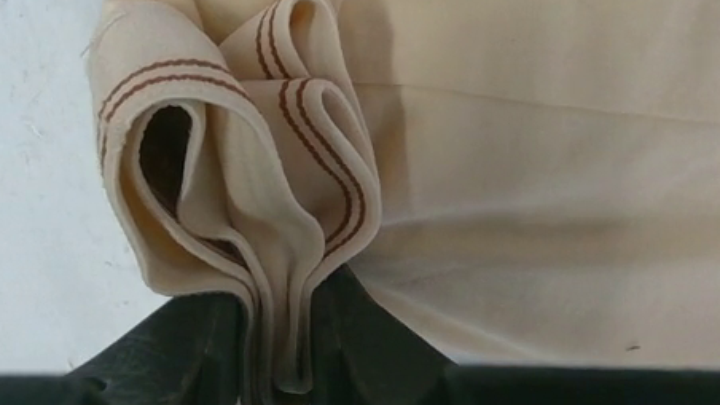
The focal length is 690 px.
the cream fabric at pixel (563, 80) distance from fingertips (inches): 2.7
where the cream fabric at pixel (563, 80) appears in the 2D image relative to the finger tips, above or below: above
